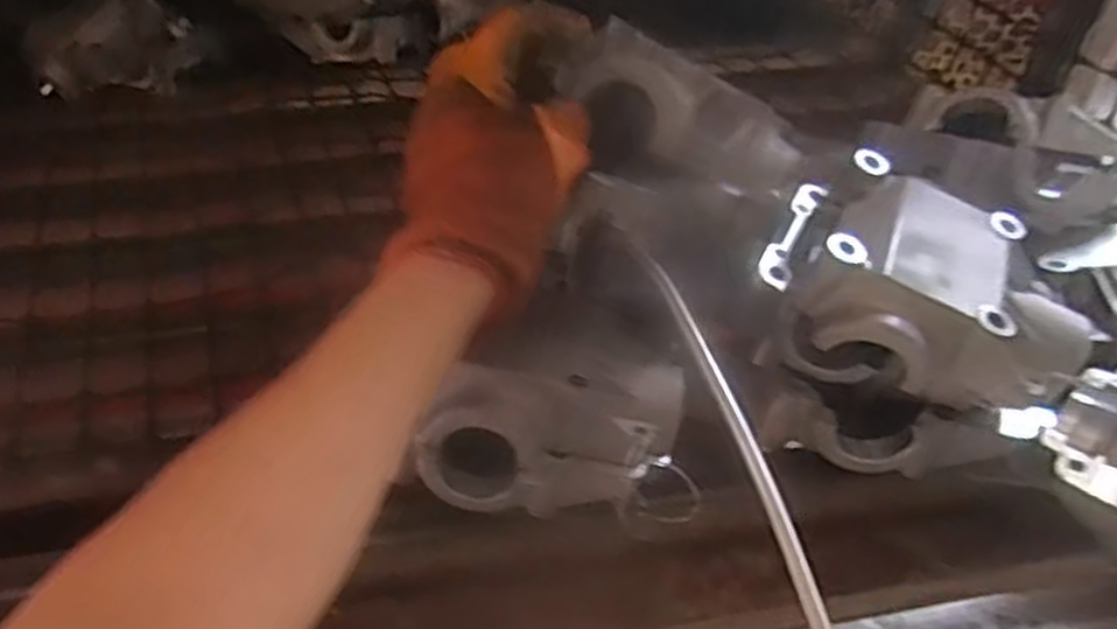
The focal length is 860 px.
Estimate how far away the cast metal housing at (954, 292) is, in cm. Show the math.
Edge pixels: (776, 330), (1095, 330)
Real span ≈ 17.4 cm
Span in the image = 1095 - 776 = 319 px
Depth = focal length · real span / span in the image = 860 · 17.4 / 319 = 46.9 cm
